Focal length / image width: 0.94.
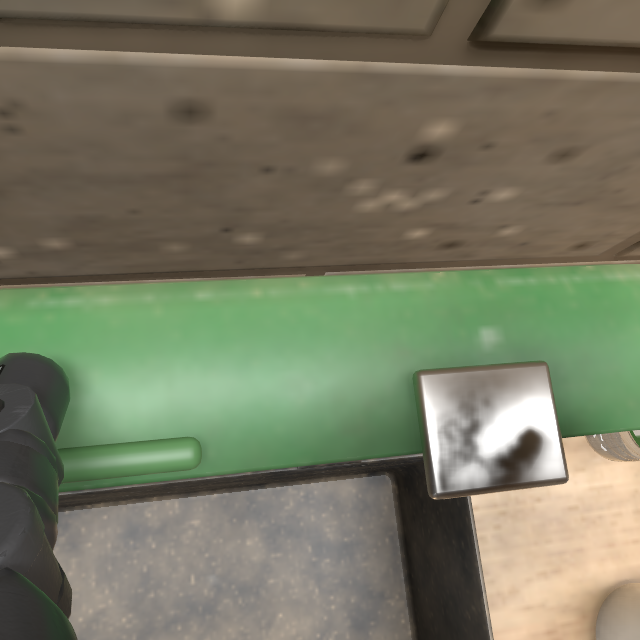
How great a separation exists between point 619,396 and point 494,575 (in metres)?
0.368

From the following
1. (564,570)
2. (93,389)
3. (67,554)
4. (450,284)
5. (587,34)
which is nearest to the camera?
(93,389)

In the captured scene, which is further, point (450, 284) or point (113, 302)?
point (450, 284)

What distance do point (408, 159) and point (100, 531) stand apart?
34.4 centimetres

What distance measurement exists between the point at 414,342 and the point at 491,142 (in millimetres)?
144

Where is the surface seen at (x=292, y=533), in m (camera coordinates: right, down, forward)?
(-0.021, 0.164, 0.466)

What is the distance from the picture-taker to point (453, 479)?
15.6 centimetres

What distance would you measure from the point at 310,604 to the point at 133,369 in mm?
365

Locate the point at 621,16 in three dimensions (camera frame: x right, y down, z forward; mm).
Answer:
(100, -100, 200)

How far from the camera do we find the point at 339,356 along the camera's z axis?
16.5cm

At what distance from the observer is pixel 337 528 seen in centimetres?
47.3

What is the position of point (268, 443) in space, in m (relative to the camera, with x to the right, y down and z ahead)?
(-0.013, 0.032, 0.155)

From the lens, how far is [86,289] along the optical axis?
0.526 ft

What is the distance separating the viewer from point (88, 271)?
0.375 m

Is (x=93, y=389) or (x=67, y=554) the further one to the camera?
(x=67, y=554)

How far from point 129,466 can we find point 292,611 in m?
0.361

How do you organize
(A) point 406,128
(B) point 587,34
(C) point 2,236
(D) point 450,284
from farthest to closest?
(C) point 2,236
(A) point 406,128
(B) point 587,34
(D) point 450,284

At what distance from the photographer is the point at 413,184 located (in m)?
0.307

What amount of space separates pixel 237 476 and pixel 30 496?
0.866ft

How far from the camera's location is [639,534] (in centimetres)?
52.4

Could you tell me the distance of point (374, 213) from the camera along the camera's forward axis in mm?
336

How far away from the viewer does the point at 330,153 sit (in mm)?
268

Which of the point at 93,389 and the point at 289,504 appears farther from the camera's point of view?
the point at 289,504
